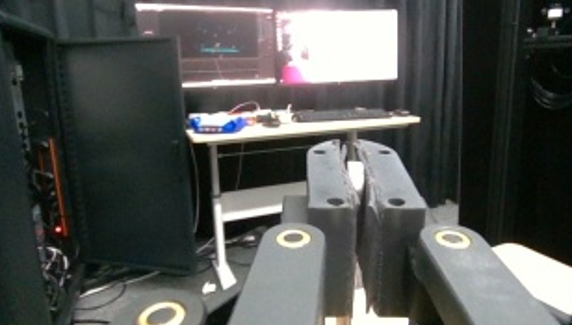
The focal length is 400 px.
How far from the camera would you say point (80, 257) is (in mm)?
1845

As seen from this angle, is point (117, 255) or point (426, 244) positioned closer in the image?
point (426, 244)

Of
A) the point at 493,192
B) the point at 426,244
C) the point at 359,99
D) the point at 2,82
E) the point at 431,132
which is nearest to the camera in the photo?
the point at 426,244

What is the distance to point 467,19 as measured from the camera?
143.0 cm

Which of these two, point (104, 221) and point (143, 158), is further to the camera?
point (104, 221)

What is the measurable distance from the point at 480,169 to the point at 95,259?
1.730 meters

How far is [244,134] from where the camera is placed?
4.858 ft

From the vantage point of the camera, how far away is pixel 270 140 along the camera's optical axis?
212.9 centimetres

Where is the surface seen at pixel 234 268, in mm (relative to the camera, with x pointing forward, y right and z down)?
(1978, -244, 512)

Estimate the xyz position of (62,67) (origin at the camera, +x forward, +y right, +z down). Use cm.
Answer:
(171.2, -92.9, -39.6)

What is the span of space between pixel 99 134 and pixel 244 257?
905 millimetres

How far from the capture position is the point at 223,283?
181.4cm

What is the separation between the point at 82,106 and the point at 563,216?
6.442 ft

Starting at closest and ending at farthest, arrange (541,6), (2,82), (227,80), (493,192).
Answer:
(2,82) → (541,6) → (493,192) → (227,80)

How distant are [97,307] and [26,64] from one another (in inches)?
40.56

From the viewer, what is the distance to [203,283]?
1.863 m

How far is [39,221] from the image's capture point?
167.9cm

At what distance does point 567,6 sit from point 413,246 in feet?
5.437

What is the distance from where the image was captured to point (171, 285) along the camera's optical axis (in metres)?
1.856

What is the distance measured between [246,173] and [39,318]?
106.7 centimetres

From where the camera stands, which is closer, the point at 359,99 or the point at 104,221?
the point at 104,221

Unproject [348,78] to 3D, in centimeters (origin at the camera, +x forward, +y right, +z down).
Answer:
(196.3, 30.9, -41.2)

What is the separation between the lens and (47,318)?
1.354m
